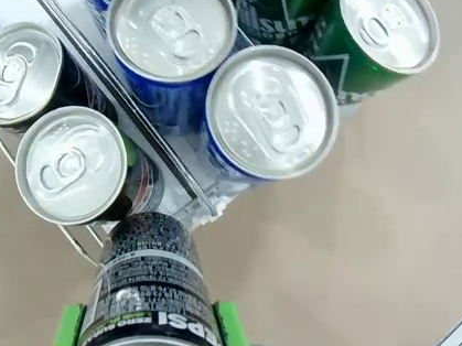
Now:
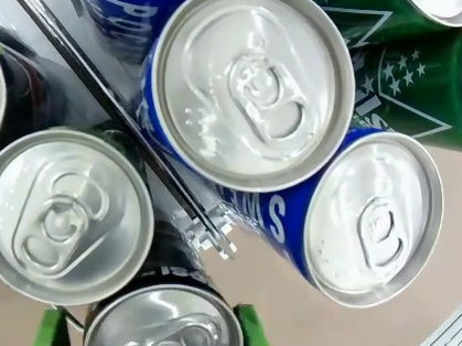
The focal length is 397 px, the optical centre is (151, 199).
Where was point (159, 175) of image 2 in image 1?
[164, 159]
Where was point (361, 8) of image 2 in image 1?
out of view
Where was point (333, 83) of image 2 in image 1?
[224, 21]
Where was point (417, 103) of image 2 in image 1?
[328, 51]
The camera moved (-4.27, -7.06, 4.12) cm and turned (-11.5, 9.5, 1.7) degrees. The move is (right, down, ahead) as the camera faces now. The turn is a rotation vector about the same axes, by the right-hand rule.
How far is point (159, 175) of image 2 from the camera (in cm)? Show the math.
In image 1: (164, 159)
Lens distortion: small
Without the rotation = (164, 159) rotated by (11.5, -9.5, -1.7) degrees = (94, 75)
Shift in y = 75 − 175 = -100 px
Pixels from centre = 75 − 199 = -124 px
Depth = (focal length × move down − pixels from centre × move ahead) ÷ shift = (397 × (-7.06) − (-124) × 4.12) ÷ (-100) = (-2802.82 − (-510.88)) ÷ (-100) = -2291.94 ÷ (-100) = 22.9 cm
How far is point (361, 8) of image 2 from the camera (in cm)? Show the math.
In image 1: out of view, so can't triangulate
Depth ≈ 10.8 cm
